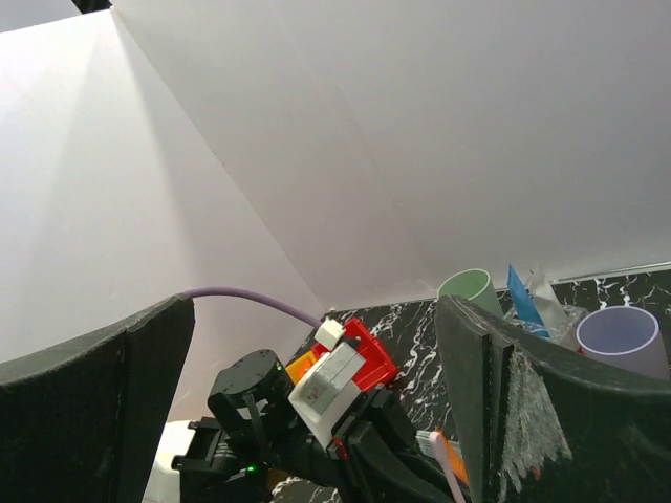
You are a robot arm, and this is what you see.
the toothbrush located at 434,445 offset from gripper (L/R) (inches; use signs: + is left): -3.3
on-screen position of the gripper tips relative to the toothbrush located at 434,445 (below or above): above
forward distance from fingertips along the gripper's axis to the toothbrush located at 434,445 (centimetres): 0.5
